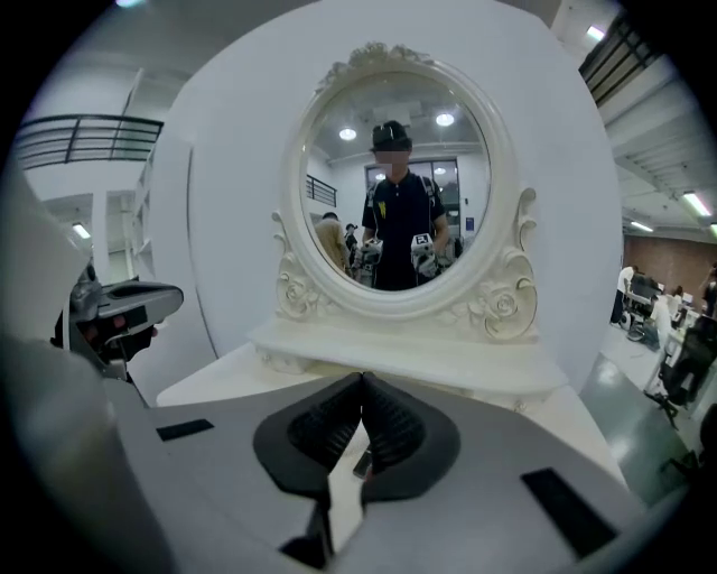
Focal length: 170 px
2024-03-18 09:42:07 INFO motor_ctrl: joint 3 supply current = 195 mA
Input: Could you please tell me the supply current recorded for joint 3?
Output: 195 mA
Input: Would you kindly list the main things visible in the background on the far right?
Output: People, desks, a black office chair, ceiling lights
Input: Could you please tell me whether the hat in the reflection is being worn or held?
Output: Worn on the head
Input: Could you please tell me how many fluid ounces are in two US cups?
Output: Two US cups contain 16 US fluid ounces.
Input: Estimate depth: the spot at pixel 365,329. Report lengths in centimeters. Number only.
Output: 42.0
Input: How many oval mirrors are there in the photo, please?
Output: One
